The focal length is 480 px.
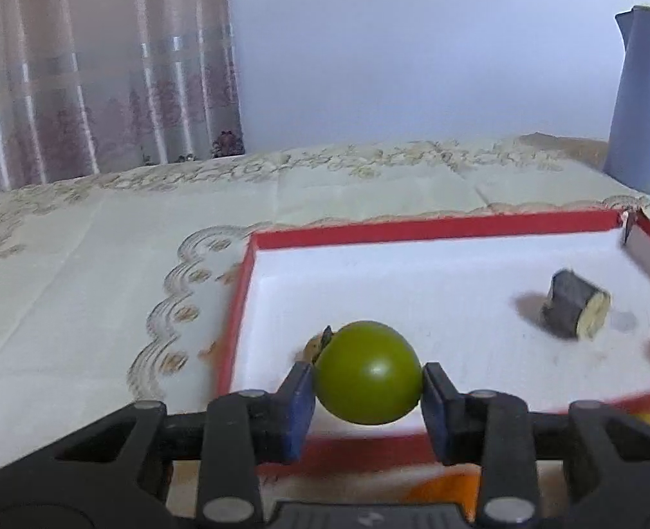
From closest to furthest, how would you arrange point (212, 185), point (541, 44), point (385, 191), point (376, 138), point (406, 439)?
point (406, 439)
point (385, 191)
point (212, 185)
point (541, 44)
point (376, 138)

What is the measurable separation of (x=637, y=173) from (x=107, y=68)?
3.197 ft

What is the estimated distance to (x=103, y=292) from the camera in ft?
1.180

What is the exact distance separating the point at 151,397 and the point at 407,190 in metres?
0.346

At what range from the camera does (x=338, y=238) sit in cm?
35.2

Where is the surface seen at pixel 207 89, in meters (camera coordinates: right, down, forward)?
(-0.336, -0.485, 1.256)

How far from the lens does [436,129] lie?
3.806ft

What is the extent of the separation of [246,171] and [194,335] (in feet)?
1.030

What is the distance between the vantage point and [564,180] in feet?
1.680

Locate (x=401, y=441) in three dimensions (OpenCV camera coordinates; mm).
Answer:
(31, 73, 189)

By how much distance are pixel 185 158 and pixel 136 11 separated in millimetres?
412

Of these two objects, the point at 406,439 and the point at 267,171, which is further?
the point at 267,171

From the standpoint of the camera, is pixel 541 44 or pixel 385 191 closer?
pixel 385 191

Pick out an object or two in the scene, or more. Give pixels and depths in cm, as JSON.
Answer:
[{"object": "red tray", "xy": [238, 311], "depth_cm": 27.6}, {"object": "round green fruit", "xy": [367, 381], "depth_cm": 13.7}]

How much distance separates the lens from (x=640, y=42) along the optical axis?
1.425 feet

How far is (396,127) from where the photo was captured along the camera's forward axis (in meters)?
1.190

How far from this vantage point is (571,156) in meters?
0.586

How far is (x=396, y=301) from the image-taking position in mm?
321
